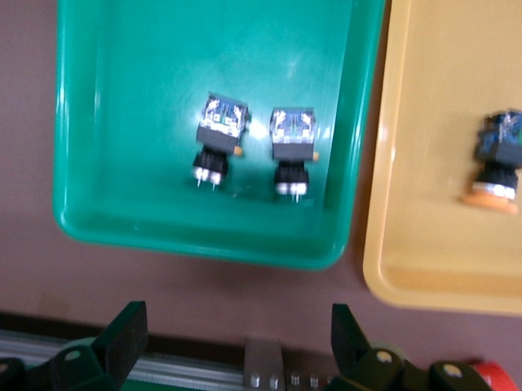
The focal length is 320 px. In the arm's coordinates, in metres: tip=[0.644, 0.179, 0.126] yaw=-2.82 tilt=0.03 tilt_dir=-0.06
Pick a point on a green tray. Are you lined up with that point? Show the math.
Green tray: at (142, 63)
Spot straight below the gripper: (252, 254)
Gap right in the picture ≈ -0.095 m
Gap up in the picture ≈ 0.164 m
Picture right, in the arm's axes = (cos(yaw), sin(yaw)) = (cos(-2.82), sin(-2.82)) = (-0.949, -0.316)
Picture up, in the arm's axes = (-sin(yaw), cos(yaw)) = (0.316, -0.949)
Move = gap right * picture right + gap up * picture up = -0.095 * (-0.949, -0.316) + 0.164 * (0.316, -0.949) = (0.142, -0.126) m
New position = tip + move = (0.644, 0.179) + (0.142, -0.126) = (0.786, 0.053) m
Distance to move = sqrt(0.142^2 + (-0.126)^2) = 0.190 m
Lined up (within 0.02 m)? 0.190 >= 0.02, so no
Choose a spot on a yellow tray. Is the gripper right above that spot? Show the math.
Yellow tray: at (439, 252)
Spot straight below the gripper: (252, 254)
Gap right in the picture ≈ 0.169 m
Gap up in the picture ≈ -0.006 m
Picture right, in the arm's axes = (cos(yaw), sin(yaw)) = (cos(-2.82), sin(-2.82)) = (-0.949, -0.316)
Picture up, in the arm's axes = (-sin(yaw), cos(yaw)) = (0.316, -0.949)
Move = gap right * picture right + gap up * picture up = 0.169 * (-0.949, -0.316) + (-0.006) * (0.316, -0.949) = (-0.162, -0.048) m
New position = tip + move = (0.644, 0.179) + (-0.162, -0.048) = (0.482, 0.131) m
Distance to move = sqrt((-0.162)^2 + (-0.048)^2) = 0.169 m
Lined up (within 0.02 m)? 0.169 >= 0.02, so no
